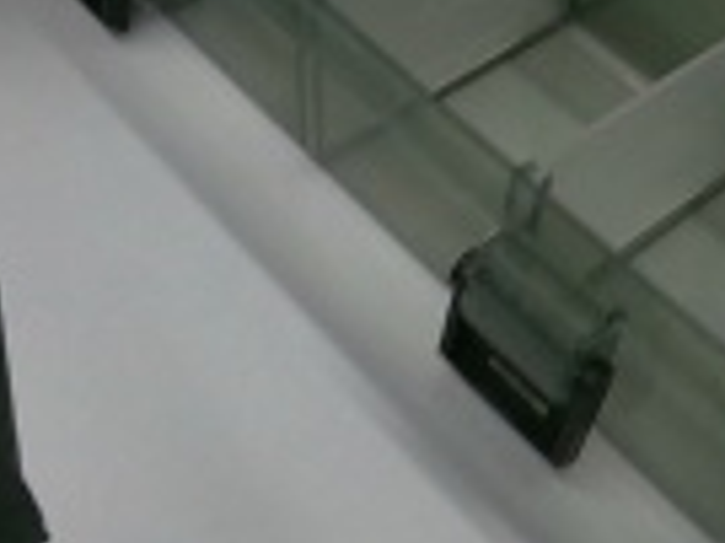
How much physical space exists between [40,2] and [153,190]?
54 mm

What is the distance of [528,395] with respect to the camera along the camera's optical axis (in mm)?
167

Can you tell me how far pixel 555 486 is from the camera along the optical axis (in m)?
0.17

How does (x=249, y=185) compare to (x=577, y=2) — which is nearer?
(x=249, y=185)

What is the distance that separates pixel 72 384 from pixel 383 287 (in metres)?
0.05

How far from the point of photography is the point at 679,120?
0.572ft

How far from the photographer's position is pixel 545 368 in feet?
0.51

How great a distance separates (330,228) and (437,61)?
1.48 inches

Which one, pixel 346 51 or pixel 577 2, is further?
pixel 577 2

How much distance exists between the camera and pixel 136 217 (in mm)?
200

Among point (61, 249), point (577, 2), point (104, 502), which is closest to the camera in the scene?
point (104, 502)

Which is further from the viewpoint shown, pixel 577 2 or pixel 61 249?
pixel 577 2

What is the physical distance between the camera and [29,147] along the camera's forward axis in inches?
8.22

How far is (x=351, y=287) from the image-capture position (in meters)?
0.19

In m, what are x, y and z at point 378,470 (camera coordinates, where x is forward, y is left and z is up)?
(0.174, -0.003, -0.029)

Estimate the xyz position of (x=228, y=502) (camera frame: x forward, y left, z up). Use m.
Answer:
(0.170, 0.019, -0.033)

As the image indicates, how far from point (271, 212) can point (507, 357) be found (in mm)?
55

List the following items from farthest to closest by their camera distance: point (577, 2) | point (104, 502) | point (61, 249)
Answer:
point (577, 2), point (61, 249), point (104, 502)

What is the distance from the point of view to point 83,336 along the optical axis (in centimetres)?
18.6

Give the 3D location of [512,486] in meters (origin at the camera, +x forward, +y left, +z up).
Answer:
(0.172, -0.023, -0.032)

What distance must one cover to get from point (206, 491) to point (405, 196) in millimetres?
54

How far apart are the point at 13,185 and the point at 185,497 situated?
6.6 centimetres

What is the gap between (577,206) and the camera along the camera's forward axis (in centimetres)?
17.0
